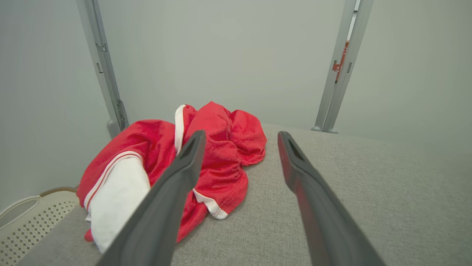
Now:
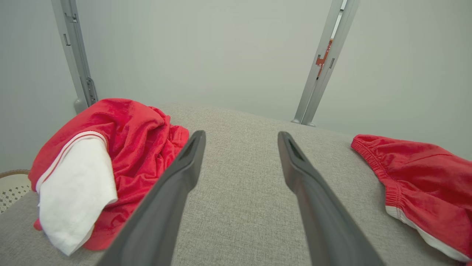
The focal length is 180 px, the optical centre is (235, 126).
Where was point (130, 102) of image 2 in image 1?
[160, 122]
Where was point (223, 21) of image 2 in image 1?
[237, 37]
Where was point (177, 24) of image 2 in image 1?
[194, 45]
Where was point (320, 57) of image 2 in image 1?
[337, 62]
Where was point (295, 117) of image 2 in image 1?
[316, 125]
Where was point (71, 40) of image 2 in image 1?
[103, 67]
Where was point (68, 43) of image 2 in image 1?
[100, 71]
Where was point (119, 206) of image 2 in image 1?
hidden
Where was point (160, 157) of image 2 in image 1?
hidden
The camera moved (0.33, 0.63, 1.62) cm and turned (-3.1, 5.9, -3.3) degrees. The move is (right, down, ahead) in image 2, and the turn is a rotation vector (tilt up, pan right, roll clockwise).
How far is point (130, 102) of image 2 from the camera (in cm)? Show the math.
In image 1: (160, 122)
Lens distortion: small
With the camera's turn undone = (160, 122) rotated by (3.1, -5.9, 3.3) degrees = (138, 107)
Disparity in x = 138 - 130 = 8 px, too small to triangulate
Estimated depth ≈ 26.5 cm
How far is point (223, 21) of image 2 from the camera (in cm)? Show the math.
In image 1: (237, 37)
Lens distortion: small
With the camera's turn undone = (237, 37) rotated by (3.1, -5.9, 3.3) degrees = (224, 24)
Disparity in y = 24 - 21 = 3 px, too small to triangulate
Estimated depth ≈ 63.9 cm
